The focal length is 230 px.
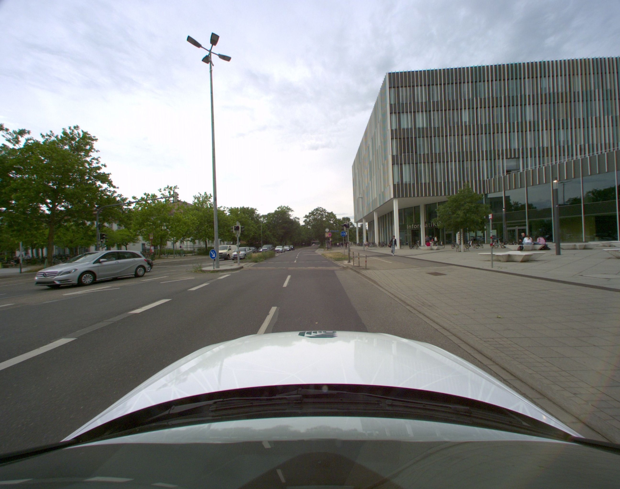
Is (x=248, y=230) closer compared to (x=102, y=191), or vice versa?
(x=102, y=191)

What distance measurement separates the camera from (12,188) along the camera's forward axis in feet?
53.3

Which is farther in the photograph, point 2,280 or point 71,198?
point 71,198

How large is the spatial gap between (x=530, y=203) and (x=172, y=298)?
42.6m

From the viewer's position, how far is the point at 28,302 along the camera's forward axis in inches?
282

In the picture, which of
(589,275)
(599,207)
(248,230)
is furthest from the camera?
(248,230)

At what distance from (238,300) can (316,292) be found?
2.39 meters

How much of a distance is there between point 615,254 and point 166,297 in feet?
60.0

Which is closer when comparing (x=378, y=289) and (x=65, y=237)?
(x=378, y=289)

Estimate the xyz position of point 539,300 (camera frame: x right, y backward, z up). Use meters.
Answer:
(4.97, -5.12, -1.25)

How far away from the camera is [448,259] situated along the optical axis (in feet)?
50.1

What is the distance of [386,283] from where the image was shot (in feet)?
27.7

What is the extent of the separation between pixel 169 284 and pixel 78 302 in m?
3.24

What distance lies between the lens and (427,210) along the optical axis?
44.8 meters

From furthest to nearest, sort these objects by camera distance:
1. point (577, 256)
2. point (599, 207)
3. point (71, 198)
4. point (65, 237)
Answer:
point (599, 207) → point (65, 237) → point (71, 198) → point (577, 256)

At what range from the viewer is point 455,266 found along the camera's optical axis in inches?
449

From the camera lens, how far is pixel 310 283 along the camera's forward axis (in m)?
9.33

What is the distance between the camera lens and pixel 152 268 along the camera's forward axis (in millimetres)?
13752

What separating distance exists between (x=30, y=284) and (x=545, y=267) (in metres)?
25.9

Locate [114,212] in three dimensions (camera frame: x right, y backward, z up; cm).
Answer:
(-1815, -2108, 278)

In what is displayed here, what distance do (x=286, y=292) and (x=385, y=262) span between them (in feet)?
34.5

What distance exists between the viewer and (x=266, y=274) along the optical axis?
1233 cm

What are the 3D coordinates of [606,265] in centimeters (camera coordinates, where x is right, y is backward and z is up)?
(1089, -865, -84)
